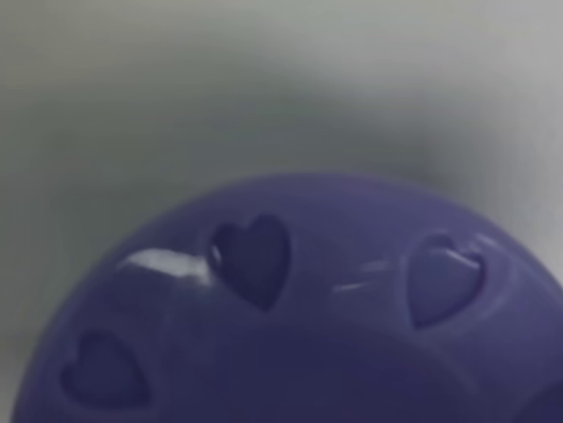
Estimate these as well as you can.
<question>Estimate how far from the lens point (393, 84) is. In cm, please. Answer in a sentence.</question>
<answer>From the lens, point (393, 84) is about 14.6 cm away.</answer>
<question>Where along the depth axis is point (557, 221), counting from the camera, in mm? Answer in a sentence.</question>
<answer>The camera sees point (557, 221) at a depth of 151 mm.</answer>
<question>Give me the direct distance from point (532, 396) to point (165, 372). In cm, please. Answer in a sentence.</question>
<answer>The estimated distance from point (165, 372) to point (532, 396) is 4.4 cm.</answer>
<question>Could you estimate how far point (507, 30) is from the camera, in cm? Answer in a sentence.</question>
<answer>The z-distance from the camera to point (507, 30) is 14.6 cm.</answer>
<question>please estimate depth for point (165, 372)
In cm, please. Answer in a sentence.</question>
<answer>Point (165, 372) has a depth from the camera of 9.3 cm.</answer>
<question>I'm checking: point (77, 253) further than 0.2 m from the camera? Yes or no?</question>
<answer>No</answer>
